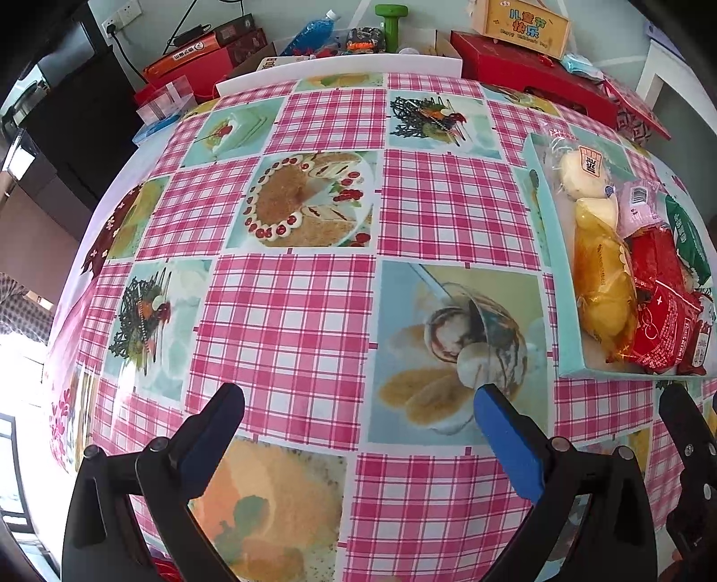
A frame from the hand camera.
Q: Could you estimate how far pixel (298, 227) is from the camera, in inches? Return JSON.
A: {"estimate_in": 7.9}
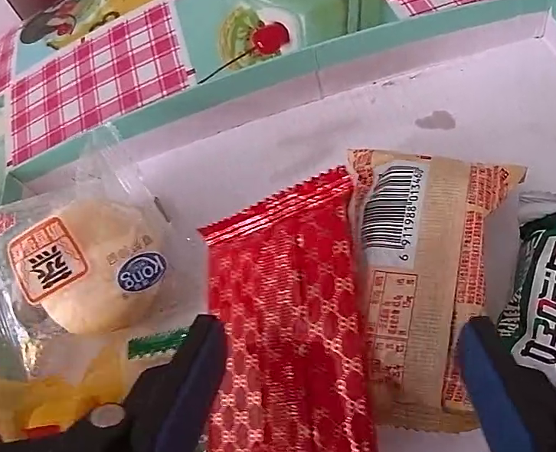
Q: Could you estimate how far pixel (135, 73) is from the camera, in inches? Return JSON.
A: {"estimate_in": 10.1}
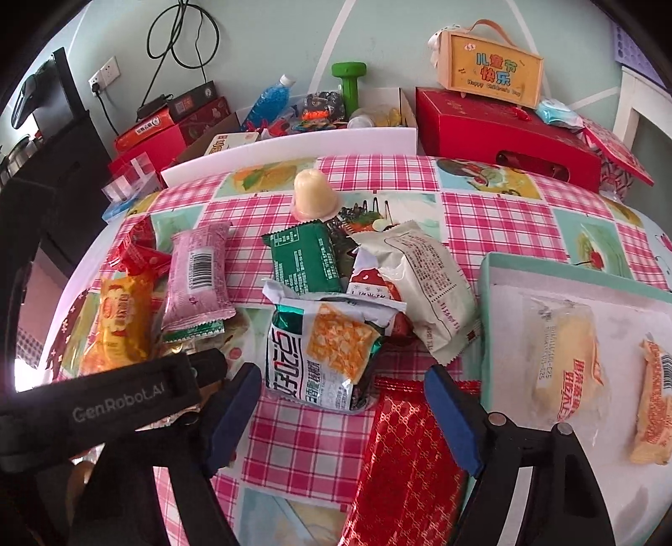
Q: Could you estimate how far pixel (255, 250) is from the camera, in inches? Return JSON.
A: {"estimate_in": 8.5}
